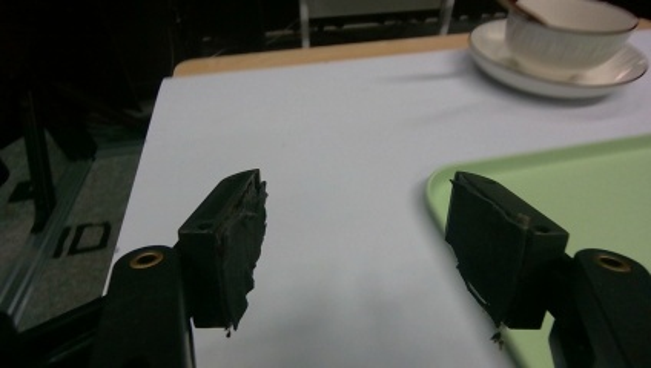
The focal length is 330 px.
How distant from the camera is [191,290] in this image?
72 millimetres

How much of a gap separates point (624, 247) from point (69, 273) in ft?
3.88

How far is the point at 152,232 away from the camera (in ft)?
0.77

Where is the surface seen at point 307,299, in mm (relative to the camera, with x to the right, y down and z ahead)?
(-11, 68, 197)

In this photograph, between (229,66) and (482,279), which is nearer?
(482,279)

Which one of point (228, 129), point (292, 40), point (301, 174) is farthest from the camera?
point (292, 40)

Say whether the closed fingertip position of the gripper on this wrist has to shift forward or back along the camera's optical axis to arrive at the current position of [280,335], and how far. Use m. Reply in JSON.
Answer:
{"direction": "forward", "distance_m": 0.069}

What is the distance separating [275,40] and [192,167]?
1920 mm

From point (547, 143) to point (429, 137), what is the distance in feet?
0.35

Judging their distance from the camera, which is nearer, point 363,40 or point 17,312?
point 17,312

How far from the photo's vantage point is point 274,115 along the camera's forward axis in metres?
0.34

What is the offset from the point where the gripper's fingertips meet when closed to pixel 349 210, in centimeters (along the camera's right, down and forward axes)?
(0.8, 1.2, 13.3)

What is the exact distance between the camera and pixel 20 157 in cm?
128.5

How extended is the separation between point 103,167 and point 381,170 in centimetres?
132.0

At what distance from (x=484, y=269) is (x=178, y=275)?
7.2 cm

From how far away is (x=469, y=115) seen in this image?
33.6 centimetres

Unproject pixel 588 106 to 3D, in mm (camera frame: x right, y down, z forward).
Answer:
(277, -82, 348)

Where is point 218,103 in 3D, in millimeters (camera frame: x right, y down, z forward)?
(-114, -87, 356)

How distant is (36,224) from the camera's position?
3.420ft

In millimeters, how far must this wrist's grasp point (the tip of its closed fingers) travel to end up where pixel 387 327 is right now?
105

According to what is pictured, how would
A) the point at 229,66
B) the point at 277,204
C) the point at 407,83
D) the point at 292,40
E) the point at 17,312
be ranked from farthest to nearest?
the point at 292,40, the point at 17,312, the point at 229,66, the point at 407,83, the point at 277,204

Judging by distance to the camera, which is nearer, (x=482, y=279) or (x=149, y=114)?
(x=482, y=279)

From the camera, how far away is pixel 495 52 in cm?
41.3

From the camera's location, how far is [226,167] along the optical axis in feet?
0.92

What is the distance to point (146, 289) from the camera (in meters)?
0.06

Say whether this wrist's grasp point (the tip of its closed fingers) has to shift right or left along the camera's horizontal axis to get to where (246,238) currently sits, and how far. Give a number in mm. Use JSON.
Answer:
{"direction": "left", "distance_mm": 30}

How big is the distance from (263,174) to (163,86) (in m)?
0.20
